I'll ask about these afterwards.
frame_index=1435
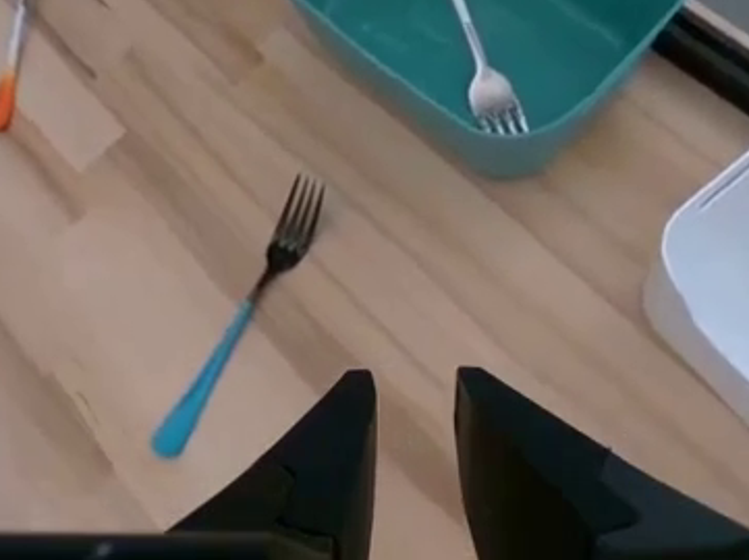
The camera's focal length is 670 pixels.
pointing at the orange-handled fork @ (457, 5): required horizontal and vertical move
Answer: Right by 46 mm, up by 66 mm
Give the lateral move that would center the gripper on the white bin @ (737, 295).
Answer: Right by 180 mm
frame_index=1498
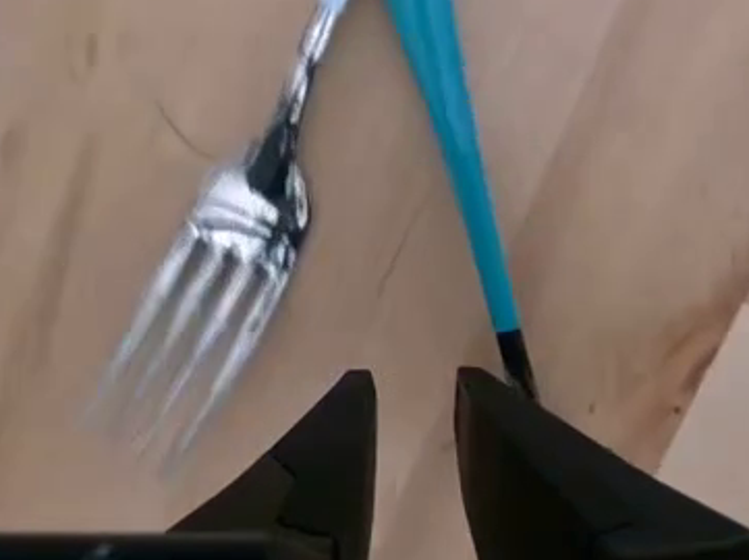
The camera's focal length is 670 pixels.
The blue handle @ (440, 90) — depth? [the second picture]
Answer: 118 mm
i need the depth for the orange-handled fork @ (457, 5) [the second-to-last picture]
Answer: 390 mm
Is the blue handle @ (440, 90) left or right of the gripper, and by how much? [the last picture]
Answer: Right by 4 mm
